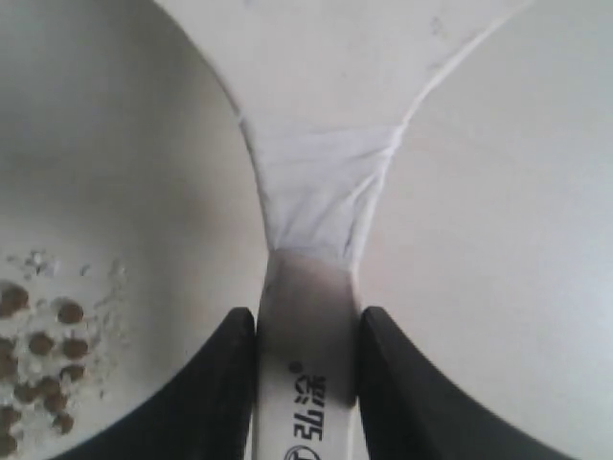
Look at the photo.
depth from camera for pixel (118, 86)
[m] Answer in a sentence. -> Pixel (118, 86) is at a depth of 0.141 m.
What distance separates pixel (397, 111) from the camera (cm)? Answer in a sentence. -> Pixel (397, 111) is at a depth of 9.7 cm.
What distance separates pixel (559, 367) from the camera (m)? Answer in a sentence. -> The depth of pixel (559, 367) is 0.168 m.
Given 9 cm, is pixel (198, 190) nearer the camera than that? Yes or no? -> No
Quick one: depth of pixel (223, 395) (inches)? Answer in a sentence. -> From the lens, pixel (223, 395) is about 3.1 in away.
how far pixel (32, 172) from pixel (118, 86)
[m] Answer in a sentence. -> A string stretched from pixel (32, 172) to pixel (118, 86) would measure 0.040 m.
